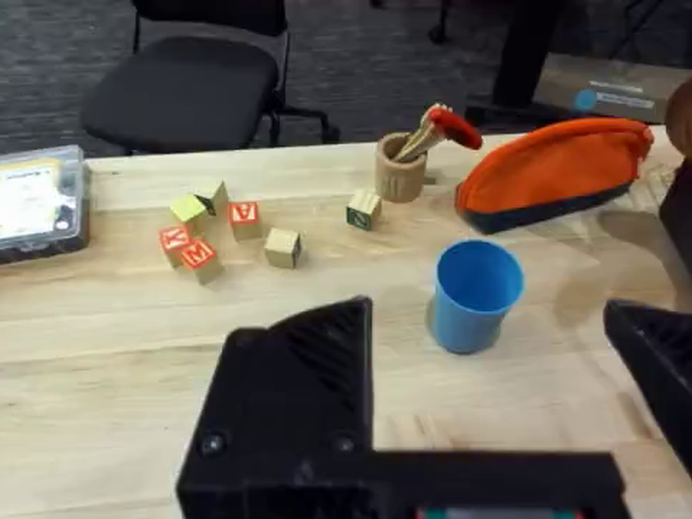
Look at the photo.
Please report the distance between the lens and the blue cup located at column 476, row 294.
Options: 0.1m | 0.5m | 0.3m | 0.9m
0.5m
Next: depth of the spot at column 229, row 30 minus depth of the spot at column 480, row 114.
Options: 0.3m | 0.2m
0.3m
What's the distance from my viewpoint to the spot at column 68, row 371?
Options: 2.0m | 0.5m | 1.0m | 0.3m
0.5m
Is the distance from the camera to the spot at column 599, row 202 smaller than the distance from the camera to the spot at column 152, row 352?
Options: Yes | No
No
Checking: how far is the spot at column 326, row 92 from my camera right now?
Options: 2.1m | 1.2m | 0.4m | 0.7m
2.1m
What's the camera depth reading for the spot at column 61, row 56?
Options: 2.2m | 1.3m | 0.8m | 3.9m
2.2m
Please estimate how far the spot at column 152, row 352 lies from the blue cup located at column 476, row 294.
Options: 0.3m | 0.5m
0.3m
